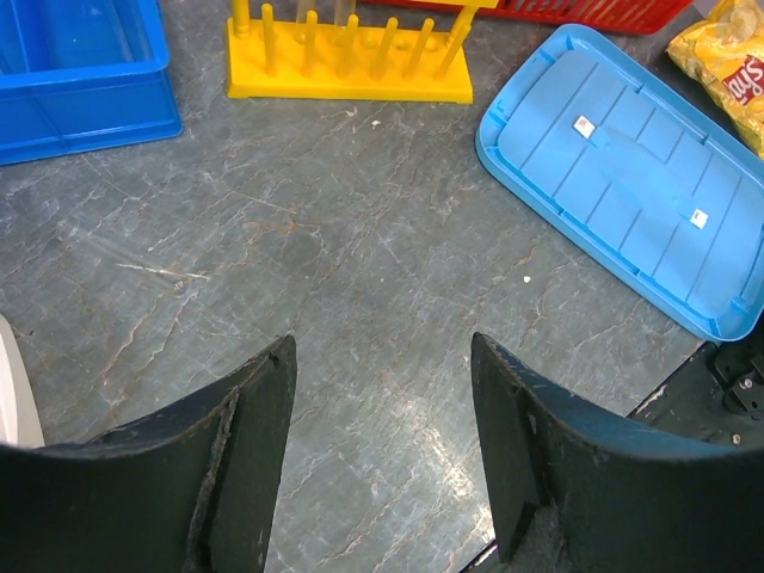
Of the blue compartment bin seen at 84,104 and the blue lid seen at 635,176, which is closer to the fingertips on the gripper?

The blue compartment bin

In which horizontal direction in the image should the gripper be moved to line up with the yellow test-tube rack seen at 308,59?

Left

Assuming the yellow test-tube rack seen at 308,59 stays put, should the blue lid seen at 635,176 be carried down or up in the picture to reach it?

Up

